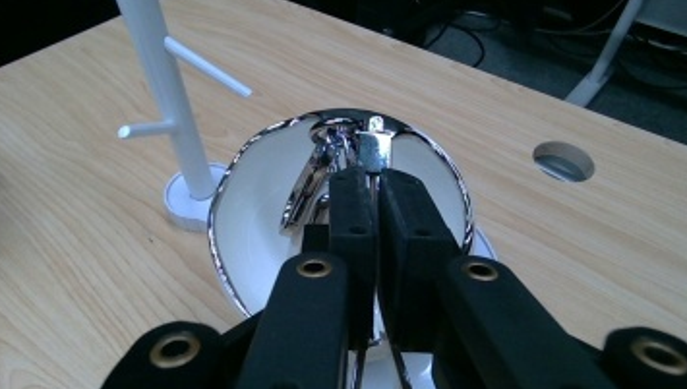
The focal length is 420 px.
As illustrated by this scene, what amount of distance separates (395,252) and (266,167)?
175 millimetres

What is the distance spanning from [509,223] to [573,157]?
112 mm

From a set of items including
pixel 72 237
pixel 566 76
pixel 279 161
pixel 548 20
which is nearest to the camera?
pixel 279 161

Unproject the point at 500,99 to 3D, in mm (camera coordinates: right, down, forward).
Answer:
(155, -94, 416)

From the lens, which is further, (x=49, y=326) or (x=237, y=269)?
(x=49, y=326)

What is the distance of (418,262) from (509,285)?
0.017 meters

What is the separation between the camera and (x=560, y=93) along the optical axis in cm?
143.4

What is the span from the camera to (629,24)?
49.38 inches

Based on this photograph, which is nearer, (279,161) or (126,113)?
(279,161)

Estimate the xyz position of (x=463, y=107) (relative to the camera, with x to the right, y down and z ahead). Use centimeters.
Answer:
(11.6, -8.4, 40.7)

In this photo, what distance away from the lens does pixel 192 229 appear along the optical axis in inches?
12.32

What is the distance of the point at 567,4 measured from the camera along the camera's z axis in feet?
5.306

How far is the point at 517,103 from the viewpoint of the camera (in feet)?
1.350

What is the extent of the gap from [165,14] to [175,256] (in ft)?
1.269

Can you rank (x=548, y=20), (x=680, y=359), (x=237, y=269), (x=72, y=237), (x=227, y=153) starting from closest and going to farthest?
(x=680, y=359), (x=237, y=269), (x=72, y=237), (x=227, y=153), (x=548, y=20)

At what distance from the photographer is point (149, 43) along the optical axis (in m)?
0.224

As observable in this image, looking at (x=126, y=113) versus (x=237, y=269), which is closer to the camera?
(x=237, y=269)

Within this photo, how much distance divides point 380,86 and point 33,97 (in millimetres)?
359

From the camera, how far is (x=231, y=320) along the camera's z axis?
0.267m

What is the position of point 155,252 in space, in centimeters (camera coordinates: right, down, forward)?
(-13.5, 4.2, 30.1)

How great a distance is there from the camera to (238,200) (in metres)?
0.239

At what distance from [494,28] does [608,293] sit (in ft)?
5.572

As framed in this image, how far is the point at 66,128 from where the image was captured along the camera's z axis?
15.55 inches
